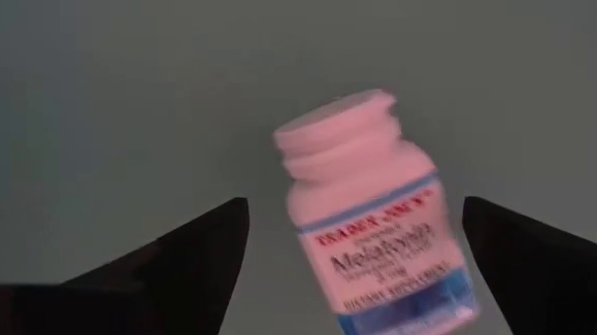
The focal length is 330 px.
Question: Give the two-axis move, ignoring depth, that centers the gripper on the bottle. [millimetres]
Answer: 2 millimeters to the right; 10 millimeters up.

